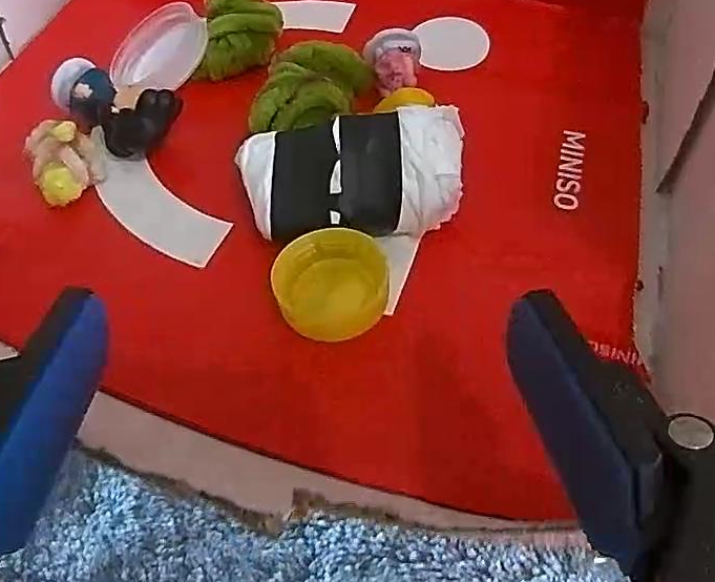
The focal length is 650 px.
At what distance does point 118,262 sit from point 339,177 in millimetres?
71

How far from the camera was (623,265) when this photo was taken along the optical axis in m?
0.177

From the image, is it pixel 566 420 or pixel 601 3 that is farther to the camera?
pixel 601 3

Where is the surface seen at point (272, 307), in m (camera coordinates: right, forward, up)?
(-0.023, 0.177, -0.005)

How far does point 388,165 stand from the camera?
175 mm

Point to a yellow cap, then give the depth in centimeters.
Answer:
(331, 284), 17.2 centimeters

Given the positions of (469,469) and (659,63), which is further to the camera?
(659,63)

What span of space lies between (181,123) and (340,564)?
0.156 m

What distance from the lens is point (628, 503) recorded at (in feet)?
0.237

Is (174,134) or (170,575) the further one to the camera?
(174,134)

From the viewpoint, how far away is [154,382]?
0.163 m

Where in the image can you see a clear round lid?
[158,53]

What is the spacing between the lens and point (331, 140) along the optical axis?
0.584ft

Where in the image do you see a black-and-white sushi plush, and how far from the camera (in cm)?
(357, 173), 17.6 cm

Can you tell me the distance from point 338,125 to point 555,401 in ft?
0.363

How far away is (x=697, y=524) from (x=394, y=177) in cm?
13.0

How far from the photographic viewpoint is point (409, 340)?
0.554 feet

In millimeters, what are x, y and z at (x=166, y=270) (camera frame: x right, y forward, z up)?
(-55, 184, 5)

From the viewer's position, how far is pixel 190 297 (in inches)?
7.03

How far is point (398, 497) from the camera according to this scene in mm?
144
